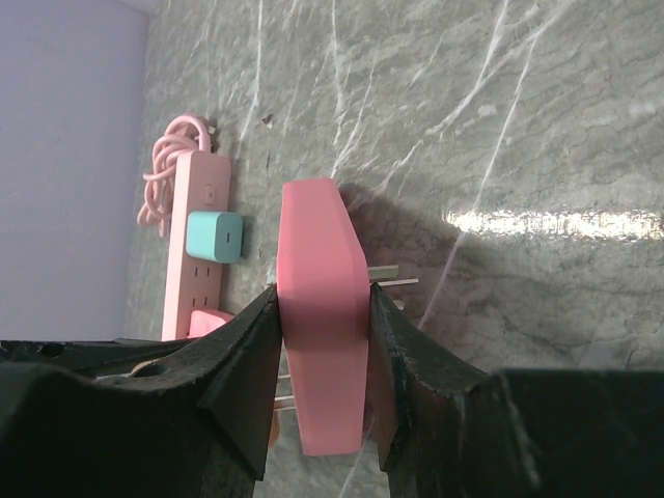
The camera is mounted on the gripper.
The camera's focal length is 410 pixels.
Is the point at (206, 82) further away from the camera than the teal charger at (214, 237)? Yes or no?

yes

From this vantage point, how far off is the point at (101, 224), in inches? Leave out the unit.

29.4

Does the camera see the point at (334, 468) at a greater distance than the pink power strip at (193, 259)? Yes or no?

no

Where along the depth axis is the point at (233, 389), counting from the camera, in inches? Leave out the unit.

3.2

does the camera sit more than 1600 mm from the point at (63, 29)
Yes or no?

no

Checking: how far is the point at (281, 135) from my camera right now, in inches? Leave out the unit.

12.5

